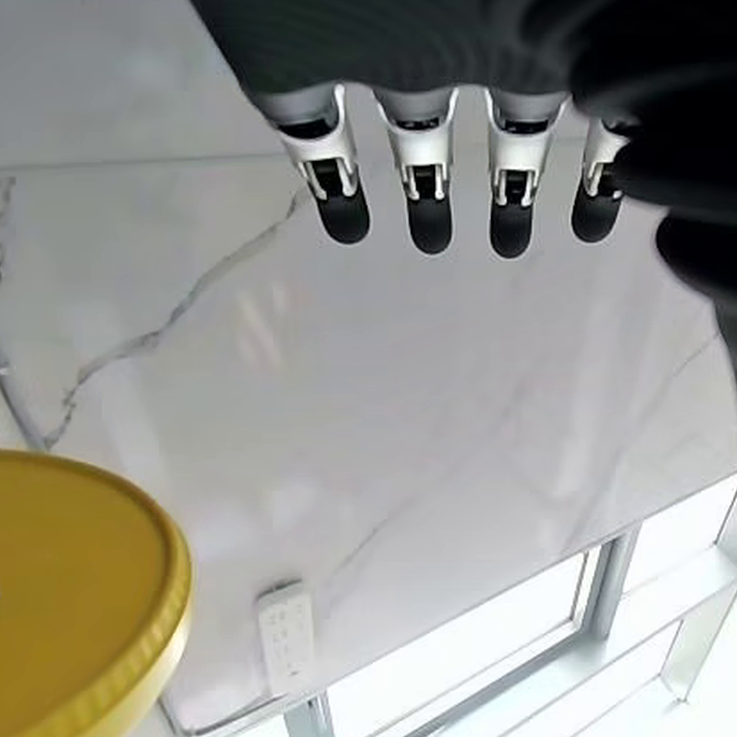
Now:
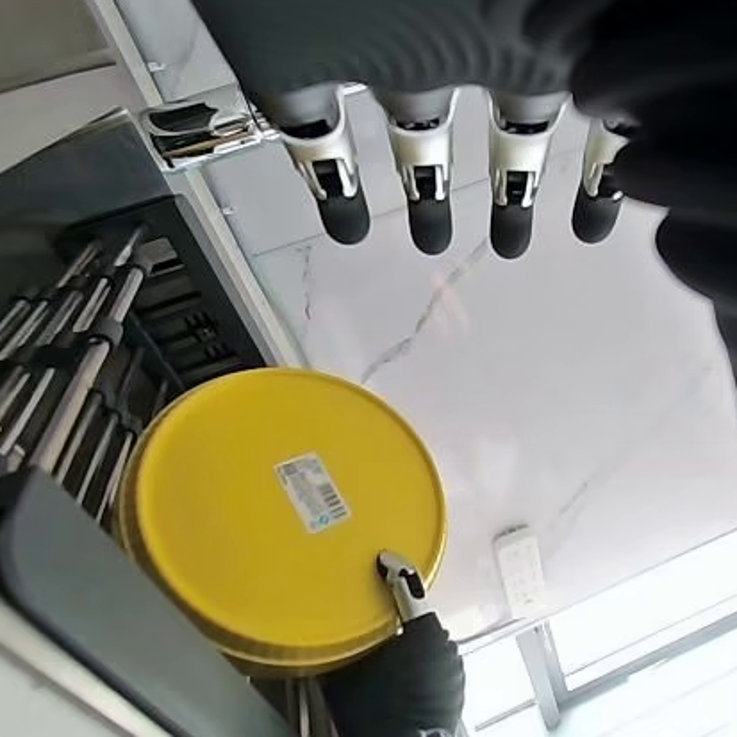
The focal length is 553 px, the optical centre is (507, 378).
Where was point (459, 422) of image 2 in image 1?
[222, 447]
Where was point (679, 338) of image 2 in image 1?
[493, 374]
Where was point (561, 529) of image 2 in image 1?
[343, 583]
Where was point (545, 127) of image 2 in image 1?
on the gripper
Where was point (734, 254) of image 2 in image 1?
on the gripper
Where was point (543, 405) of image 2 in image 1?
[336, 435]
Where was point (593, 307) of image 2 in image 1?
[405, 328]
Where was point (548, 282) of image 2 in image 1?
[356, 291]
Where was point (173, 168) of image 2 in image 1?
out of view
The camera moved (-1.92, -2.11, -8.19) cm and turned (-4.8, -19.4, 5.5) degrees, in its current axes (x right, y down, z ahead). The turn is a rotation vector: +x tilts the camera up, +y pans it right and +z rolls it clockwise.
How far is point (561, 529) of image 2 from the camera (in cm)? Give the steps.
Same point in image 1: (343, 583)
Lens distortion: small
Without the rotation = (343, 583) rotated by (4.8, 19.4, -5.5) degrees = (553, 531)
Parallax in x = 553 - 561 = -8 px, too small to triangulate
Depth ≈ 99.5 cm
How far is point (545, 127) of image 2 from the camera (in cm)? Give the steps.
Same point in image 1: it moves with the camera, so can't triangulate
Depth ≈ 13.3 cm
